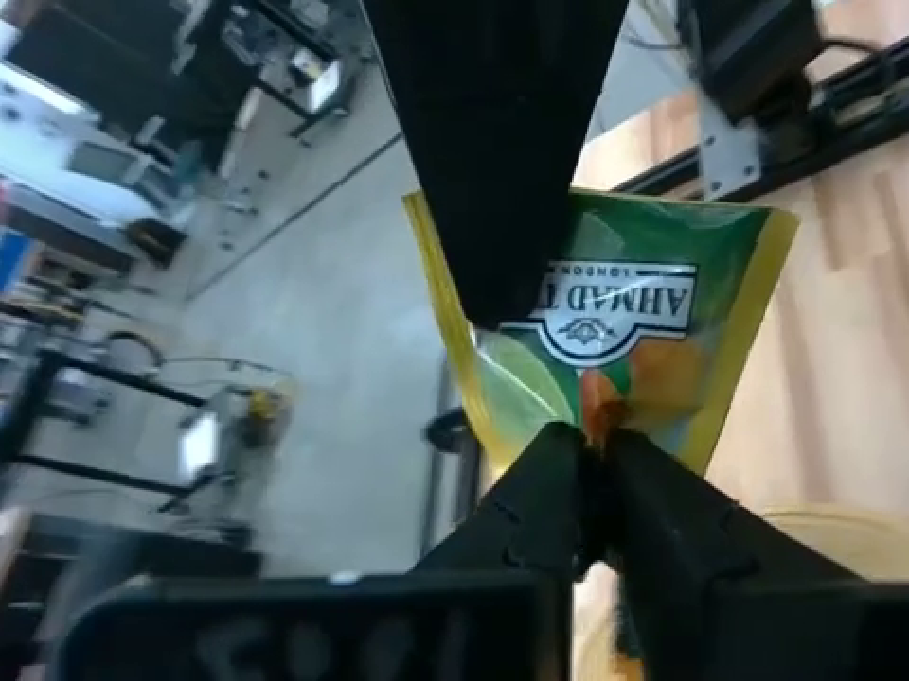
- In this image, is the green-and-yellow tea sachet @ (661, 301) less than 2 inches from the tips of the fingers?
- Yep
